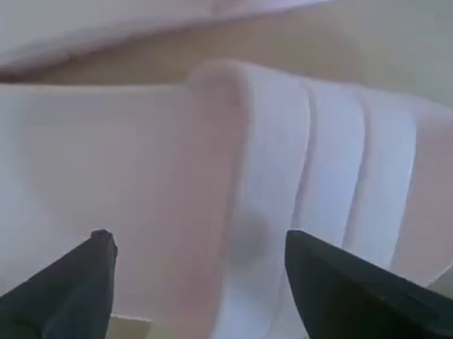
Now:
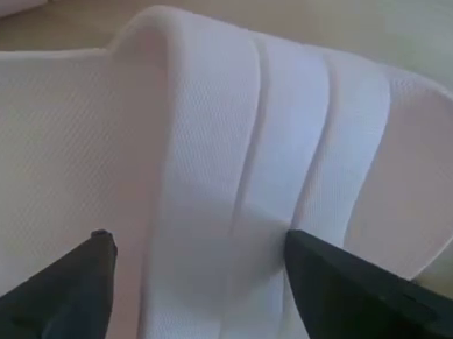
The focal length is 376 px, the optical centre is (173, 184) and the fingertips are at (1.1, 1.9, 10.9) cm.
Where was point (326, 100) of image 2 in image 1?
[363, 136]
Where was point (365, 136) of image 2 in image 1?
[394, 164]
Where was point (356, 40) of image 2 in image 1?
[388, 76]
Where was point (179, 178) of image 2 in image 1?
[246, 201]
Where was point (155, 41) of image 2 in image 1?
[225, 83]
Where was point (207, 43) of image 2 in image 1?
[270, 92]
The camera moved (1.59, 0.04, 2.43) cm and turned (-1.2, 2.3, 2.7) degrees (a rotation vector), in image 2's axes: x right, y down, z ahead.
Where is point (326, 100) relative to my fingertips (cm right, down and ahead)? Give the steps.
Same point in image 1: (363, 136)
Lens distortion: small, but the point shifts too little to triangulate reliably
Depth ≈ 10.7 cm
Right of the camera = (x - centre x) * depth / focal length = (326 - 173) * 10.7 / 376 = 4.4 cm
Down from the camera = (y - centre y) * depth / focal length = (100 - 184) * 10.7 / 376 = -2.4 cm
From the fingertips = (right, down, depth) - fingertips = (4.4, -2.4, 10.7) - (1.1, 1.9, 10.9) = (3.3, -4.3, -0.2) cm
Between the fingers? no
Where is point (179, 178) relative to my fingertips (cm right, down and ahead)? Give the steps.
Same point in image 1: (246, 201)
Lens distortion: small
Without the rotation = (246, 201) rotated by (1.2, -2.3, -2.7) degrees = (231, 190)
Shift in x = 231 - 179 = 52 px
Pixels from centre = 231 - 173 = 58 px
Depth = (focal length * move right - pixels from centre * move ahead) / shift = (376 * 1.59 - 58 * 2.43) / 52 = (597.84 - 140.94) / 52 = 456.9 / 52 = 8.8 cm
Right of the camera = (x - centre x) * depth / focal length = (179 - 173) * 8.8 / 376 = 0.1 cm
Down from the camera = (y - centre y) * depth / focal length = (178 - 184) * 8.8 / 376 = -0.1 cm
From the fingertips = (right, down, depth) - fingertips = (0.1, -0.1, 8.8) - (1.1, 1.9, 10.9) = (-1.0, -2.0, -2.1) cm
Between the fingers? no
